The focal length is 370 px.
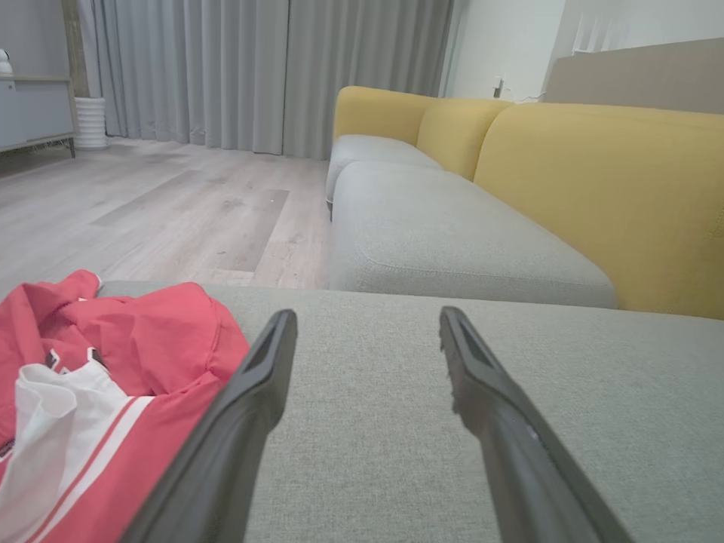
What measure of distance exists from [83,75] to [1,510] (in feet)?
11.56

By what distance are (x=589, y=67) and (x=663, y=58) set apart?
0.38 m

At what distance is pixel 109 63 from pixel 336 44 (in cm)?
198.3

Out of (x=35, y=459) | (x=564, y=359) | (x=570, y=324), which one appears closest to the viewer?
(x=35, y=459)

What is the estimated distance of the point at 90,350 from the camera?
0.813 ft

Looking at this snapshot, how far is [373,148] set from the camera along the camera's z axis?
78.95 inches

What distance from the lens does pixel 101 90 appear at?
10.683 feet

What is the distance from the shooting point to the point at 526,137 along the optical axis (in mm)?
1263

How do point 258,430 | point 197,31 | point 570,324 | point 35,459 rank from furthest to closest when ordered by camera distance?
point 197,31, point 570,324, point 35,459, point 258,430

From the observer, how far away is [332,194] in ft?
6.18

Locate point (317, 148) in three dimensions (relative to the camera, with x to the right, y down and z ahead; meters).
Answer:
(-0.430, -1.204, 3.661)

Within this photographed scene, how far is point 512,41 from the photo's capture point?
6.829 ft

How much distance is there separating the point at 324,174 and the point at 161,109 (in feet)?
5.65

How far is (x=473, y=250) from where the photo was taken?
0.73m

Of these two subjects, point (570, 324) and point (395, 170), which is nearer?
point (570, 324)

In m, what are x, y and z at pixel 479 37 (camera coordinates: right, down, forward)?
(0.815, -1.631, 2.585)

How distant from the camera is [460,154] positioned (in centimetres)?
177.9

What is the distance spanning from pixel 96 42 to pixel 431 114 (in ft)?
9.50

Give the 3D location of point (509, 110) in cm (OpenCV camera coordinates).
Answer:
(59.0, -64.5, 148.5)

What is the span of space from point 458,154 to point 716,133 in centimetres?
120.8

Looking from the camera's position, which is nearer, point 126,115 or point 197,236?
point 197,236

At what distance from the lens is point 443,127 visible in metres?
2.13

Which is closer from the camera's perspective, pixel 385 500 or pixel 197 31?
pixel 385 500
